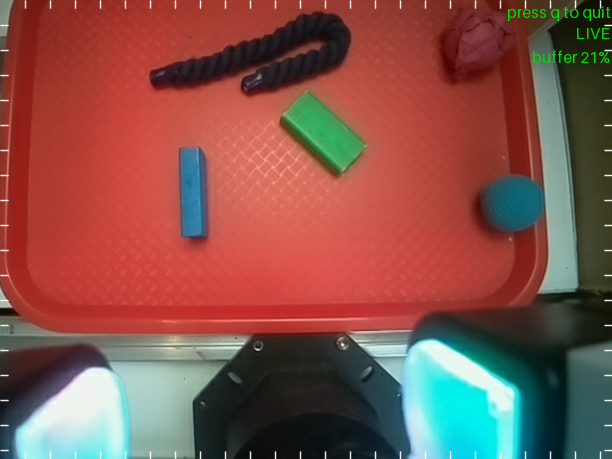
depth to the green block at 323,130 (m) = 0.28
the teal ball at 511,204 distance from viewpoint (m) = 0.28
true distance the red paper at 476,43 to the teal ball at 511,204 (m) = 0.12
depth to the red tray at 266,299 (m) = 0.28
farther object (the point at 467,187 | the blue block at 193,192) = point at 467,187
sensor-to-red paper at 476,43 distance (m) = 0.28
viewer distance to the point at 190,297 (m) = 0.28
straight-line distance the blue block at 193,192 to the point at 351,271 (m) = 0.13
